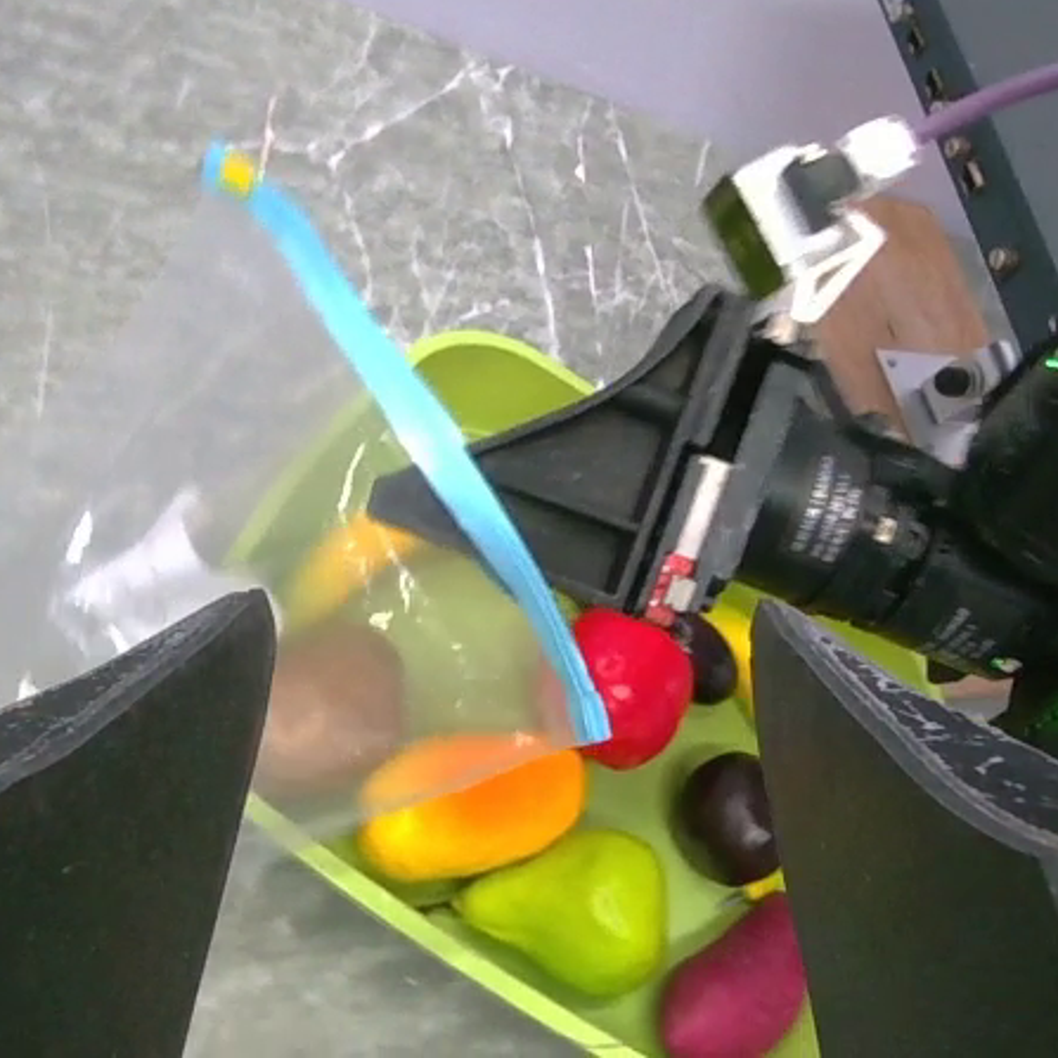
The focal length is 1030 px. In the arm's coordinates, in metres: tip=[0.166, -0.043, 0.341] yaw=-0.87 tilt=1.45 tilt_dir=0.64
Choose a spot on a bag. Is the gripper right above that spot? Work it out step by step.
Bag: pixel (176, 495)
Going straight down, the gripper lands at: (141, 922)
Offset right in the picture ≈ -0.023 m (measured in the arm's xy plane; from this camera angle, the point appears right of the landing spot)
Offset up in the picture ≈ 0.192 m
Picture right, in the arm's axes = (cos(yaw), sin(yaw)) = (cos(-0.87), sin(-0.87)) = (0.645, -0.764)
Picture up, in the arm's axes = (-sin(yaw), cos(yaw)) = (0.764, 0.645)
Move = offset right × picture right + offset up × picture up = -0.023 × (0.645, -0.764) + 0.192 × (0.764, 0.645) = (0.132, 0.141) m
Goal = tip + move = (0.166, -0.043) + (0.132, 0.141) = (0.298, 0.098) m
Distance to move = √(0.132² + 0.141²) = 0.193 m
Lined up (within 0.02 m)? 0.193 ≥ 0.02, so no
